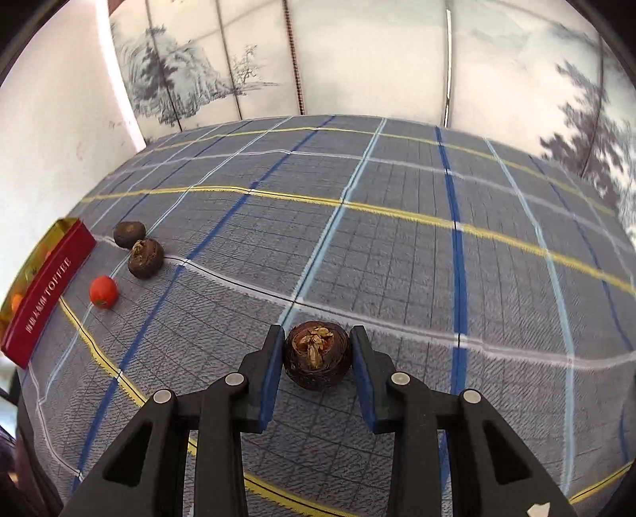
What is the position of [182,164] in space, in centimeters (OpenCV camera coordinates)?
(-24.4, -19.5, 36.9)

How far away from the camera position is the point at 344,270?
16.7 cm

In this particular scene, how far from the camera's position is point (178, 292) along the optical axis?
16.9cm

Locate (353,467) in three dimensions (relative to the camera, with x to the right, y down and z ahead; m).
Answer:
(0.018, 0.093, 0.088)

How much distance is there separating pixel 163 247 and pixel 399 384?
236 mm

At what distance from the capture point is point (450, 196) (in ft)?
0.70

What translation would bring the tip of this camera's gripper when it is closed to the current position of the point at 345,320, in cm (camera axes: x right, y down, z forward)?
(1.6, -0.7, 1.3)

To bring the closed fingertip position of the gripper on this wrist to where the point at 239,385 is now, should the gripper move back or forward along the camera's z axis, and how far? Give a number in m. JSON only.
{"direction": "back", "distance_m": 0.059}

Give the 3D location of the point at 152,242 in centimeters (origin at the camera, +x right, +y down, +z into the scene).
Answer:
(-14.9, -2.6, 18.6)

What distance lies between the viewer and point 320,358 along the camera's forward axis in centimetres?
10.1

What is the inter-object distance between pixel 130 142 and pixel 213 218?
6.282 ft

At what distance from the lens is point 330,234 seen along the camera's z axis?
192 mm

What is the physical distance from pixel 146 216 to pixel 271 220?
7.55 inches

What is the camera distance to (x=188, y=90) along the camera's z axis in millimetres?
948

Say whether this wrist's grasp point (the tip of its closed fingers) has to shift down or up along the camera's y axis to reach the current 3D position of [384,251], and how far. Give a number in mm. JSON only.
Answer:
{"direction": "up", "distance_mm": 51}

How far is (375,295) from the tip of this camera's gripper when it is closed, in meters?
0.05

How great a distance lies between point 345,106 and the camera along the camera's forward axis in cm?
67.6

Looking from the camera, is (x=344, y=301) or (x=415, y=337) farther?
(x=344, y=301)

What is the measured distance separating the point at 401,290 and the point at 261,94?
104.3cm

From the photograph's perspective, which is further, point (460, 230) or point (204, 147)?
point (204, 147)

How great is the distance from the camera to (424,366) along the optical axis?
0.383 feet

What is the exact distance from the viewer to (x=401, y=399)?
0.07m

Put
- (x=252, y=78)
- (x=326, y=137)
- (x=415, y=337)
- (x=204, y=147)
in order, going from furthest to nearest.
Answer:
(x=252, y=78)
(x=204, y=147)
(x=326, y=137)
(x=415, y=337)

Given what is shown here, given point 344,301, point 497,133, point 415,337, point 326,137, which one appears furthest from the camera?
point 497,133

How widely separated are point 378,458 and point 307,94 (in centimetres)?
91.6

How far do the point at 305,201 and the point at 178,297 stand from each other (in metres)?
0.14

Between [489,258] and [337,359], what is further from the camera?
[489,258]
